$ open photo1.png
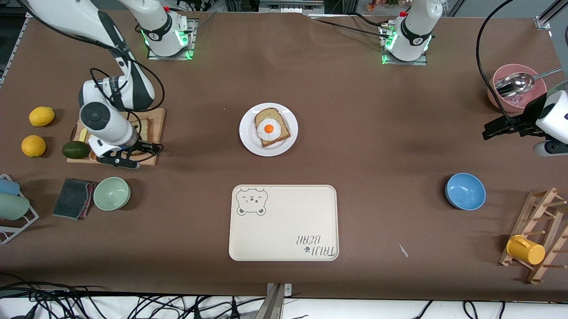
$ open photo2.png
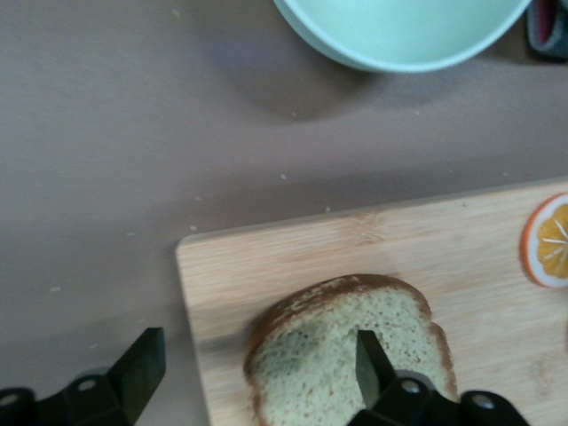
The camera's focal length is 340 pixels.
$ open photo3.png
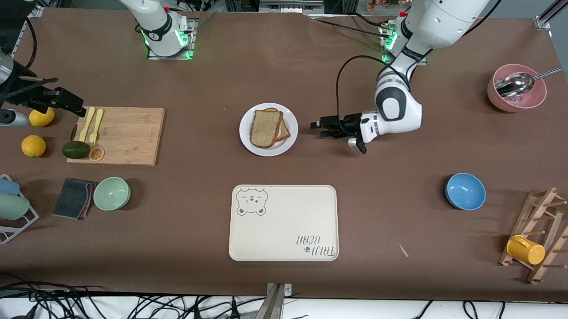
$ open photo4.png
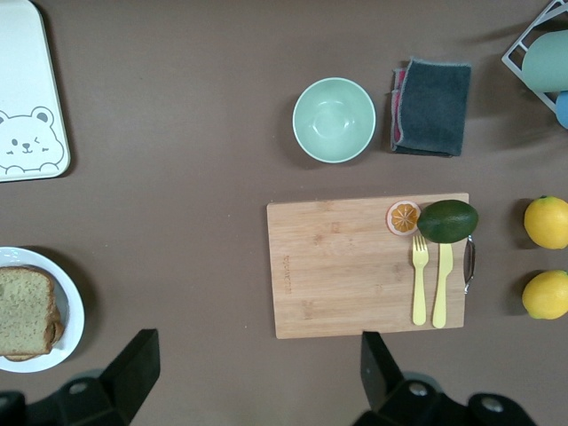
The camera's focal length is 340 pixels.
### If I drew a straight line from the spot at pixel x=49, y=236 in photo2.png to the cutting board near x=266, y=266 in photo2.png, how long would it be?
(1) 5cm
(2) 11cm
2

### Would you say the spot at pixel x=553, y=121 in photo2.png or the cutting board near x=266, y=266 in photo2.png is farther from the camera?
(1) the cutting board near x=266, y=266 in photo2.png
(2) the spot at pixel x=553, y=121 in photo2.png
2

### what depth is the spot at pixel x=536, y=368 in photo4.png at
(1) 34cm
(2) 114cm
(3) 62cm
3

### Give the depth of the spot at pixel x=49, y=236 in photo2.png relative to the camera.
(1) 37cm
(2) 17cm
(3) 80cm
2

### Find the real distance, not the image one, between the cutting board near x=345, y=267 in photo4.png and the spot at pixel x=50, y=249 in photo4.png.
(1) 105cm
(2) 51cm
2

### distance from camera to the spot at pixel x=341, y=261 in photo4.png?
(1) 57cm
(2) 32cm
1

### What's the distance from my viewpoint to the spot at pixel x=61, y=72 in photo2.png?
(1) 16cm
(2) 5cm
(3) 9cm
1

